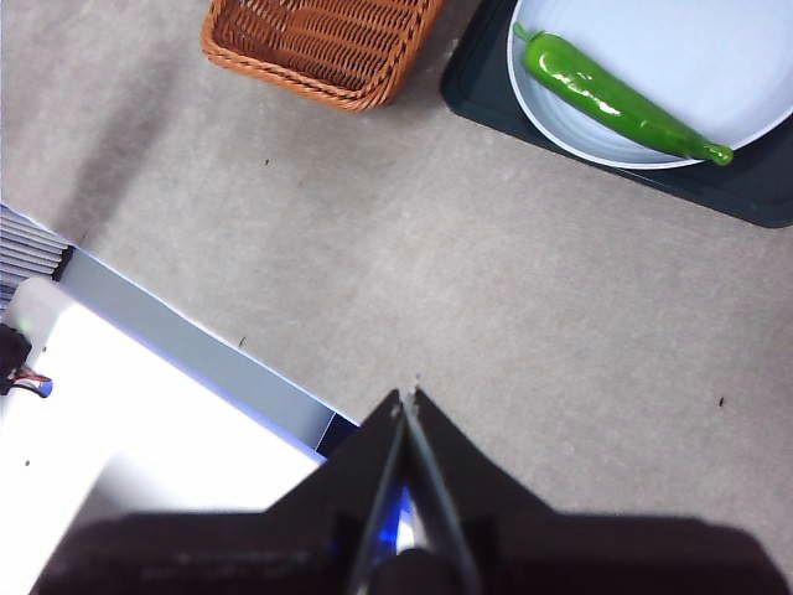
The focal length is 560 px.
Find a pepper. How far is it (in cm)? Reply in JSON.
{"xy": [613, 99], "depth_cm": 36.4}
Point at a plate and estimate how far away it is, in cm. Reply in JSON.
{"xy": [730, 62], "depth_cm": 36.2}
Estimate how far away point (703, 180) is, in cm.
35.7
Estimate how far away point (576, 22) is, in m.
0.40
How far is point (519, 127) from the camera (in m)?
0.41
